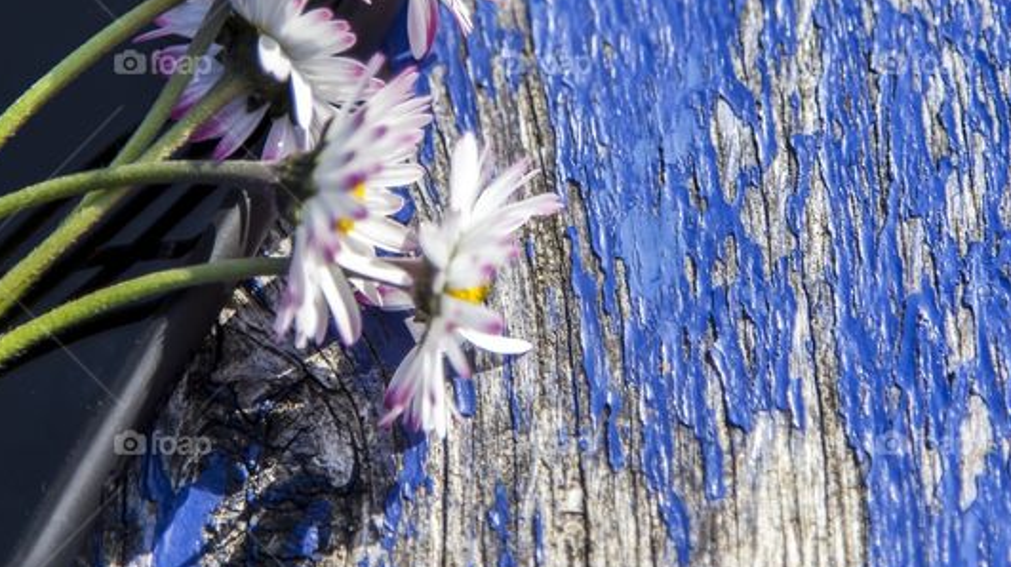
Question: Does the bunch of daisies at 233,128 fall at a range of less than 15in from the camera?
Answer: Yes

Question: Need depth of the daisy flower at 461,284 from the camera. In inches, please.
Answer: 11.3in

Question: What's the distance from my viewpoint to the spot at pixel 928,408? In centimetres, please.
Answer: 31.3cm

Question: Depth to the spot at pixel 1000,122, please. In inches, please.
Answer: 13.1in

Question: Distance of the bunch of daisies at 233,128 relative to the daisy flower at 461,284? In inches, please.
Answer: 1.3in

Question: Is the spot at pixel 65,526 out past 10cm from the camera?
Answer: Yes

